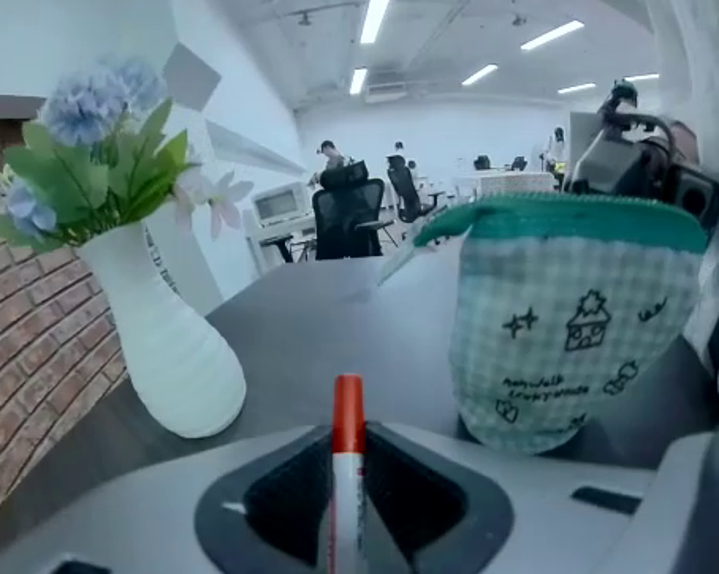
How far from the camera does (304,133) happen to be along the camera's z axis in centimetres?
464.8

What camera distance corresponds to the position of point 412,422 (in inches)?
7.08

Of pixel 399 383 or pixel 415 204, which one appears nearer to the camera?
pixel 399 383

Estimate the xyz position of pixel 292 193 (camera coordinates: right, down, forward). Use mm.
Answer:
(-521, -745, 1799)

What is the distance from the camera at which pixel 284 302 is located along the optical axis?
17.24 inches

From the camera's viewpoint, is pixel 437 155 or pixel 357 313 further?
pixel 437 155

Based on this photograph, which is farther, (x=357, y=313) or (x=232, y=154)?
(x=232, y=154)

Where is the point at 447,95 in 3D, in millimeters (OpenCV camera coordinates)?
(1929, -4186, 4391)

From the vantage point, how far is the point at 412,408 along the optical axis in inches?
7.62

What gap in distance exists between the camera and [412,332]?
0.292m

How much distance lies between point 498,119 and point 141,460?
22.050 feet

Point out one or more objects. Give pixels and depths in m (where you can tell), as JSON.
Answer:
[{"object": "pouch", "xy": [574, 326]}, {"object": "pen", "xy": [346, 492], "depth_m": 0.081}]

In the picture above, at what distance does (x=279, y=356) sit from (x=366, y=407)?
0.144 metres

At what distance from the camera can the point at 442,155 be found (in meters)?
4.799

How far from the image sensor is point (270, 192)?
5.854ft

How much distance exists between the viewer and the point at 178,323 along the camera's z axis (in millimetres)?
170

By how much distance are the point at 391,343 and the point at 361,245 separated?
1221mm

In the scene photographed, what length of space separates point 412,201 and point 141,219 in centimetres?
311.4
